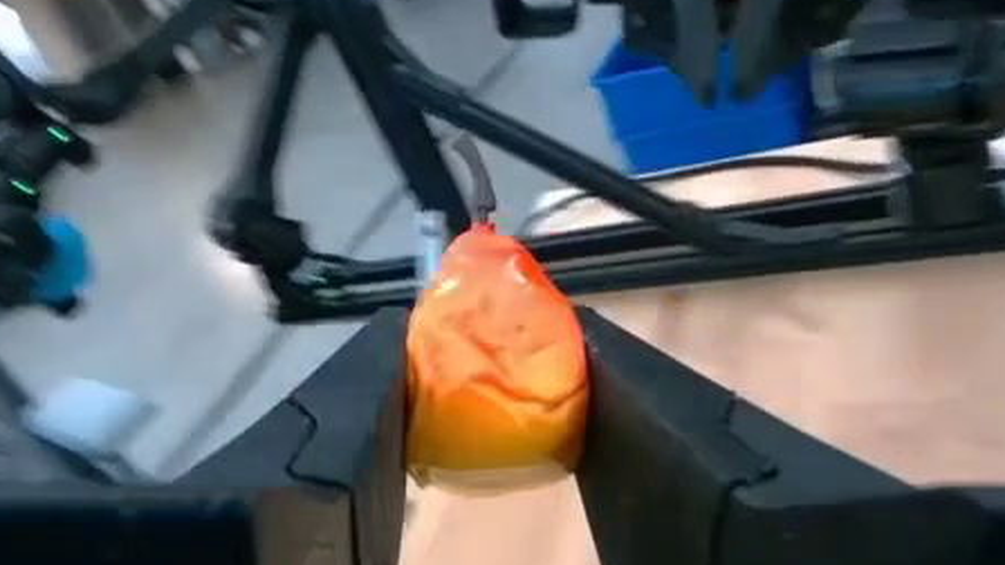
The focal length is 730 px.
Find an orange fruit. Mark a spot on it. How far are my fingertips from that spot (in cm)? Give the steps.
Where the fingertips would meet: at (480, 338), depth ≈ 10.9 cm
Orange fruit: at (490, 355), depth ≈ 9.0 cm
Forward = object depth - fingertip depth = 9.0 - 10.9 = -1.9 cm
Right of the fingertips ≈ -0.1 cm
Down from the fingertips ≈ -0.1 cm
Distance = √(forward² + right² + down²) = √((-1.9)² + (-0.1)² + (-0.1)²) = 1.9 cm
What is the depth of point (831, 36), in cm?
24.8
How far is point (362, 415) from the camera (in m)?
0.070
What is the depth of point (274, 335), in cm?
281.9
